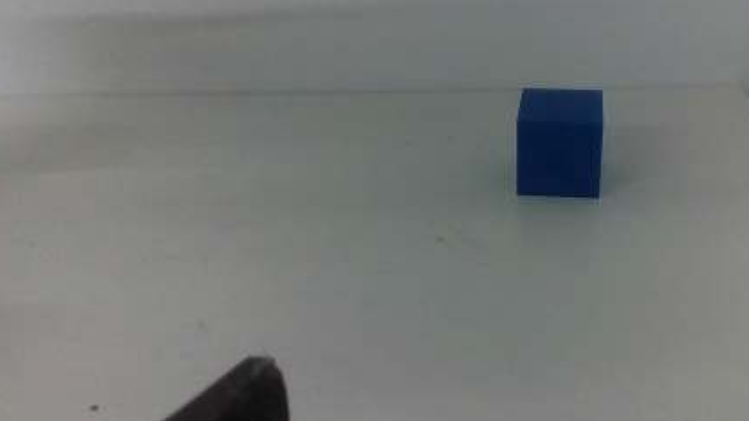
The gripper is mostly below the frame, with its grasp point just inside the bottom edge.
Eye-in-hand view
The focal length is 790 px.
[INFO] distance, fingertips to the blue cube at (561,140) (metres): 0.357
